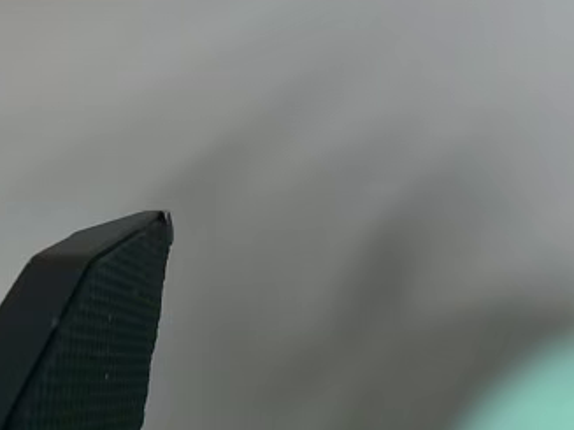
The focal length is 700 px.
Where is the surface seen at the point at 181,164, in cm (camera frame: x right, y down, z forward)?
(-3.0, -1.5, 19.8)

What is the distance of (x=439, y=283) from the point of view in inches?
8.30

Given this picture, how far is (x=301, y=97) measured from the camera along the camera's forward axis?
0.723 feet

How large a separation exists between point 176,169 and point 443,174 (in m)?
0.09

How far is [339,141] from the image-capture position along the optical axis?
219 mm

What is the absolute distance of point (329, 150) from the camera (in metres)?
0.22

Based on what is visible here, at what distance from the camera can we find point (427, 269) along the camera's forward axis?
211 mm

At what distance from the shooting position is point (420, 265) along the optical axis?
0.21m

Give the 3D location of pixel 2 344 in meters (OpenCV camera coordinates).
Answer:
(-0.027, 0.012, 0.068)

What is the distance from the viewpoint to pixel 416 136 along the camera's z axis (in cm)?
22.8

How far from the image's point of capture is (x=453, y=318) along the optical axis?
0.21 m

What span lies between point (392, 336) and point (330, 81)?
84 mm

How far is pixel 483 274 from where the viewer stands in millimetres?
216

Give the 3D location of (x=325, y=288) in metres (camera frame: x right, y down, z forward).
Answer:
(0.011, 0.021, 0.198)

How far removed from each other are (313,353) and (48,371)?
125mm
